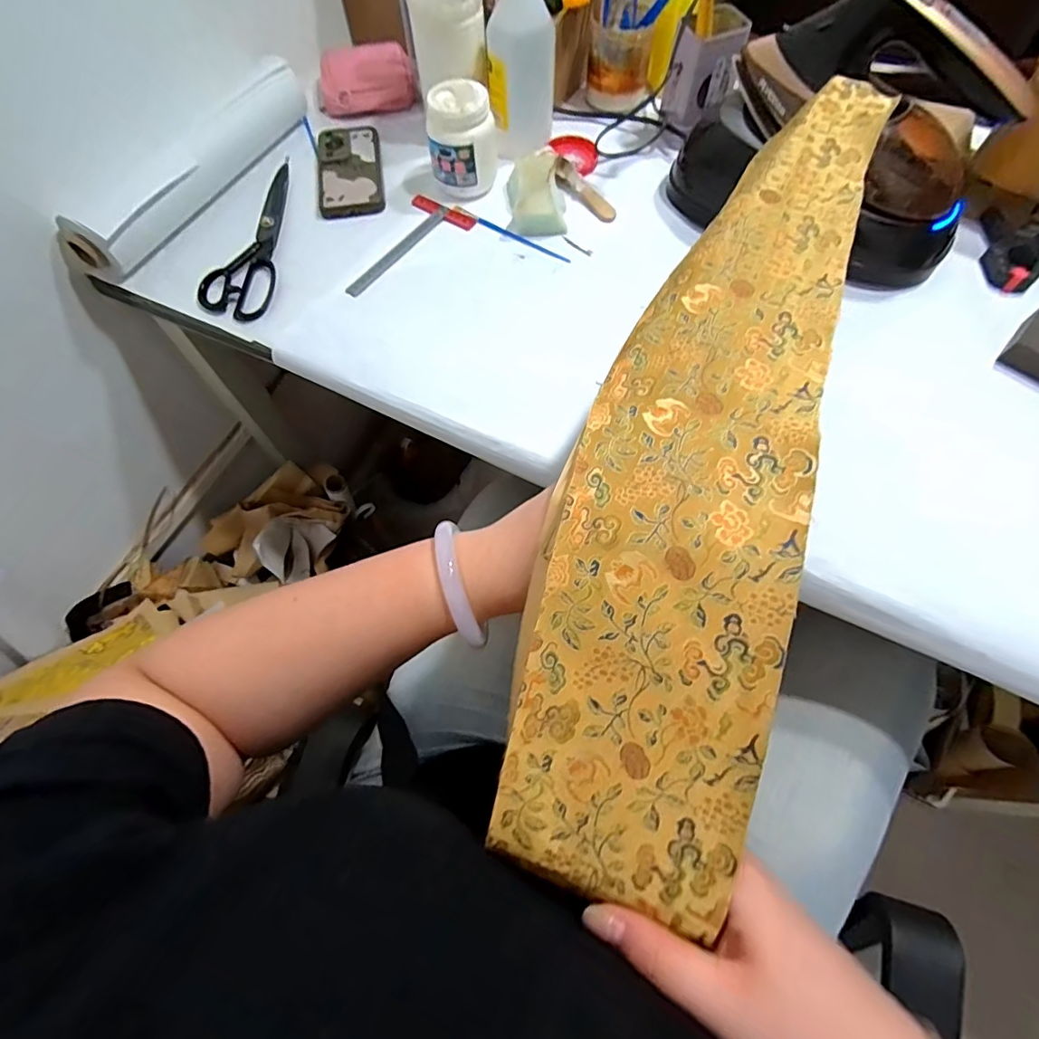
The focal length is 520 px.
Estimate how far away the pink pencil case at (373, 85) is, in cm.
71.0
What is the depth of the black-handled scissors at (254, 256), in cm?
60.1
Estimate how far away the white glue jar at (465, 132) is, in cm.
60.1
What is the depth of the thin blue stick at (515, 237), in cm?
60.3
